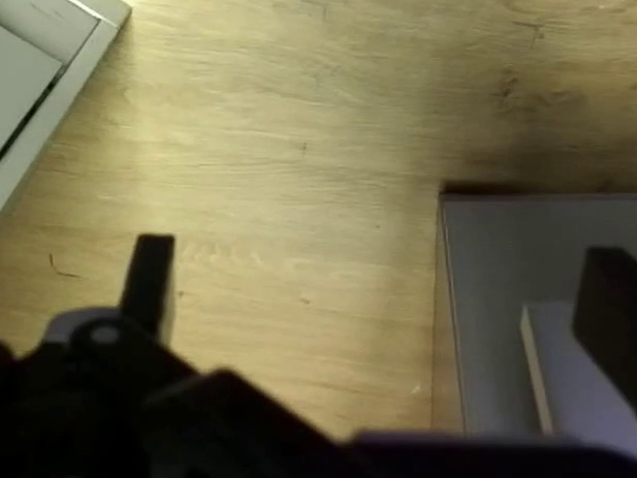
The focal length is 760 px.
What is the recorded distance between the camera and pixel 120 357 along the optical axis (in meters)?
0.109

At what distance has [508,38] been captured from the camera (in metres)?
0.446

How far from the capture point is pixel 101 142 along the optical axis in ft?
1.620

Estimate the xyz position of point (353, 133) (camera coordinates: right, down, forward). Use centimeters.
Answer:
(2.1, -6.7, 48.5)

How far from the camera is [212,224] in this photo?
529mm

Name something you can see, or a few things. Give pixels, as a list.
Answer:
- cabinet [499, 241]

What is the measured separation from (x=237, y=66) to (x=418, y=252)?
18.1 cm

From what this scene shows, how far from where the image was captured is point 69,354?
0.109m

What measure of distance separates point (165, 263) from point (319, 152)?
1.171 feet

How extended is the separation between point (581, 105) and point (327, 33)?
0.516 ft

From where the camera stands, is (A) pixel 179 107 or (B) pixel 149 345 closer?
(B) pixel 149 345

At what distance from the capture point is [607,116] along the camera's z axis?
47.5cm

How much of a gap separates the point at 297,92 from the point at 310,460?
1.318ft

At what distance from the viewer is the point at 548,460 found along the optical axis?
0.329ft

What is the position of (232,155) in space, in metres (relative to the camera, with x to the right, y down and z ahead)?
(-0.057, -0.055, 0.497)

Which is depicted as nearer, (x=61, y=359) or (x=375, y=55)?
(x=61, y=359)

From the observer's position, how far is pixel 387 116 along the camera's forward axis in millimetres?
477

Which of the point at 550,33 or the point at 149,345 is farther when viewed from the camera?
the point at 550,33
